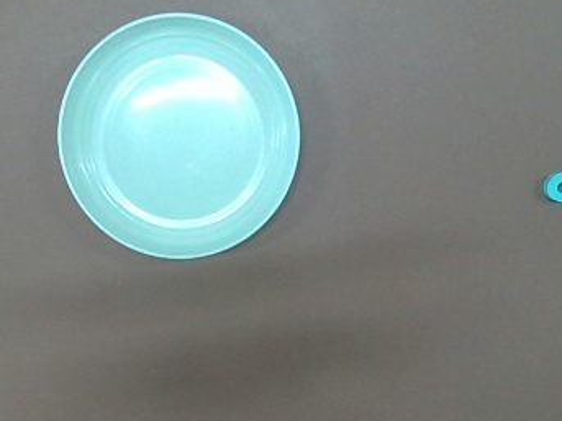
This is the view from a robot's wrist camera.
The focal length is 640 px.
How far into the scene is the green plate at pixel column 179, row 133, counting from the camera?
53 centimeters.

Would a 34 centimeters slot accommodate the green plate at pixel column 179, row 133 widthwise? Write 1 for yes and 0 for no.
1

